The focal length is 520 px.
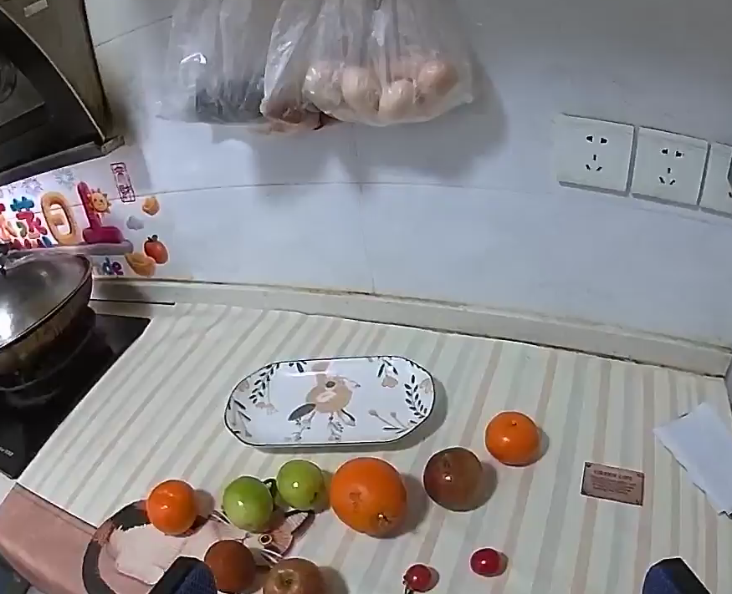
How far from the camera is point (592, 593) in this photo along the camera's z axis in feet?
1.298

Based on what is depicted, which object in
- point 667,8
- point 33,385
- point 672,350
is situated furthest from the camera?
point 33,385

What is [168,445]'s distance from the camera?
2.132 feet

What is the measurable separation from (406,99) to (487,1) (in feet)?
0.503

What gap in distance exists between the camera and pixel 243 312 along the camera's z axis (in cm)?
90.1

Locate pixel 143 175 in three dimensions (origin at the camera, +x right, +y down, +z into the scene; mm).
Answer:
(-391, -229, 840)

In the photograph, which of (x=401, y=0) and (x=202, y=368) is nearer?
(x=401, y=0)

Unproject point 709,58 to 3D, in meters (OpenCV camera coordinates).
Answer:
(0.353, -0.290, 0.432)

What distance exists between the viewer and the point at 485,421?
1.997 feet

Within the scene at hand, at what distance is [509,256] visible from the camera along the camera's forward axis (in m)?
0.680

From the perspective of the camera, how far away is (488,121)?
1.935 feet

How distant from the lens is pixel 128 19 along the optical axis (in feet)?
2.184

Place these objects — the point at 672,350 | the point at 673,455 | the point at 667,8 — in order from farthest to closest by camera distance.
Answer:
1. the point at 672,350
2. the point at 673,455
3. the point at 667,8

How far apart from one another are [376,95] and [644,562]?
56.7 centimetres

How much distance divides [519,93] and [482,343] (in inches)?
14.30

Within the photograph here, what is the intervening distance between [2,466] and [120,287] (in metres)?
0.460

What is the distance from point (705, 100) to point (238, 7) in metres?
0.519

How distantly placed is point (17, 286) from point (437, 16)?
2.502 feet

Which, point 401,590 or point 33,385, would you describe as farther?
point 33,385

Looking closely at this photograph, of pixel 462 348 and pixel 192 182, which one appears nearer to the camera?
pixel 462 348

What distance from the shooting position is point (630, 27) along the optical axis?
0.456 m

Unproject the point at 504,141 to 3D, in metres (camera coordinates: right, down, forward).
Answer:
(0.161, -0.195, 0.595)

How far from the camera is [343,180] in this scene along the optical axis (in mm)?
712
